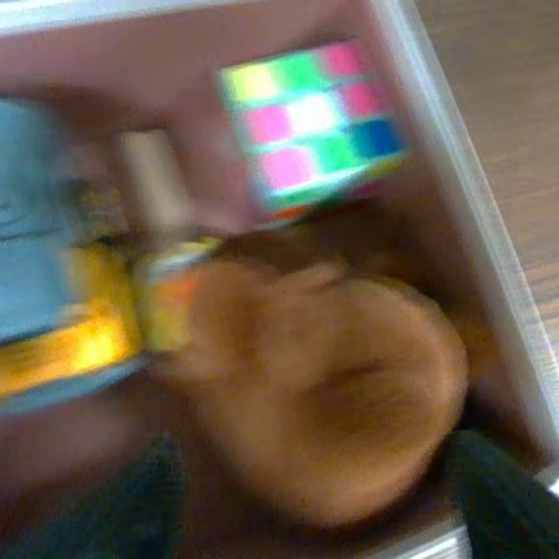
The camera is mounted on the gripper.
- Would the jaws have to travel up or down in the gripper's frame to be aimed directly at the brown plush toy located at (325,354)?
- down
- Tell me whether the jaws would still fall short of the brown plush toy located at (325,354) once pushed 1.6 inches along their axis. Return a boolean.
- true
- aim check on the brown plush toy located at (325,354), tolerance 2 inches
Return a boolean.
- true
